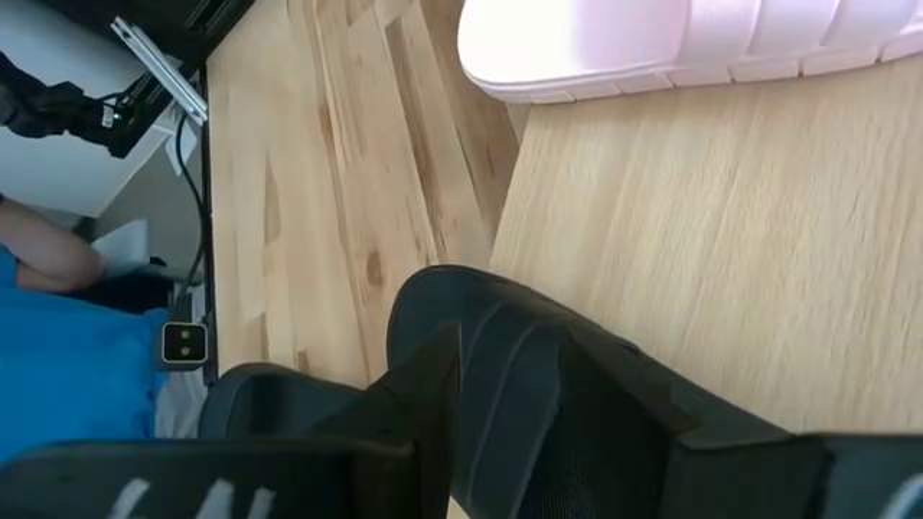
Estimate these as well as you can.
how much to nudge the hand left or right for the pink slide Taken left-right from the claw, the pink slide is located 2.9 cm to the right.
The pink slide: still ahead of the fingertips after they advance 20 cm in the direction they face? Nope.
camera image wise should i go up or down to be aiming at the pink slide To aim directly at the pink slide, the end effector must shift, in its own camera frame, up.
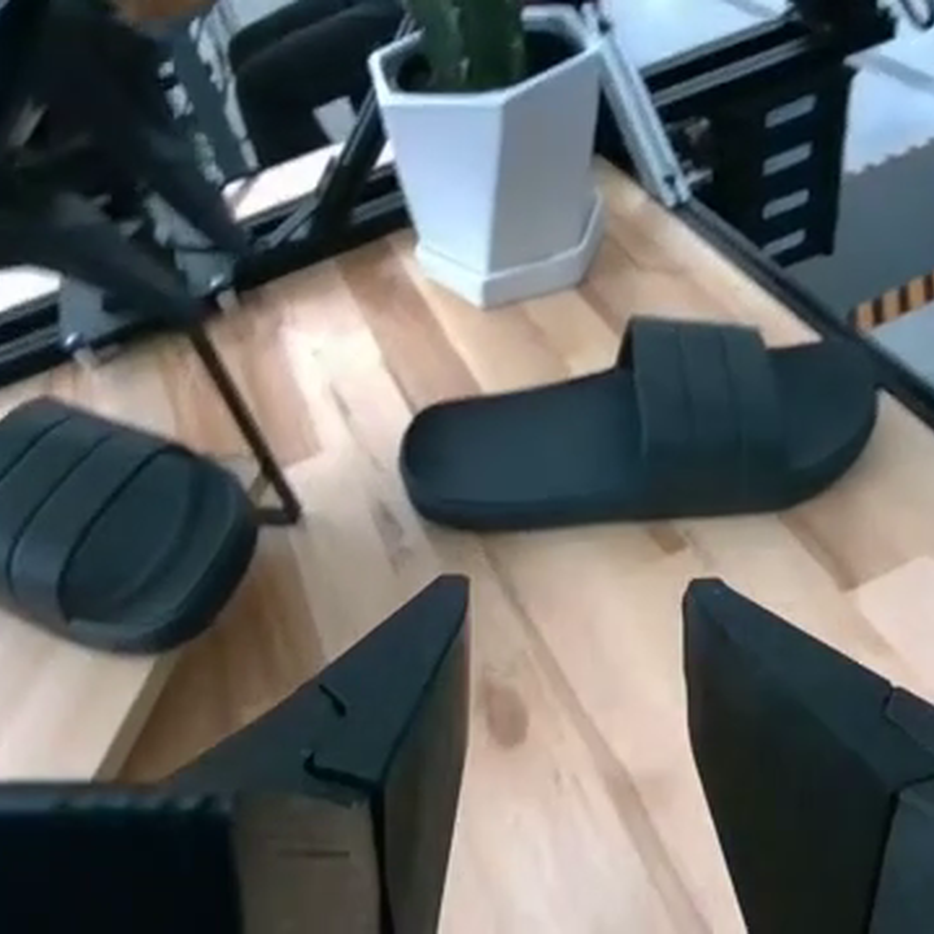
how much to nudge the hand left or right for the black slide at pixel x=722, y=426 Taken left-right from the claw, the black slide at pixel x=722, y=426 is located 8.6 cm to the right.
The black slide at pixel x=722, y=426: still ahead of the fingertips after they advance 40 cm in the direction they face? Nope.
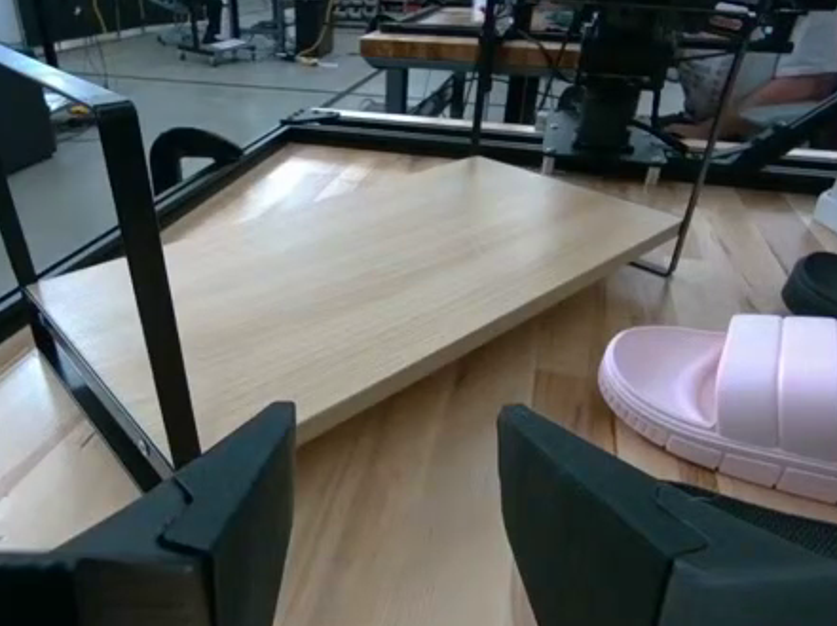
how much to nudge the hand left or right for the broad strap Taken left-right from the claw, the broad strap is located 19.4 cm to the right.
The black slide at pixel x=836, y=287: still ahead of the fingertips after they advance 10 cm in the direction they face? Yep.
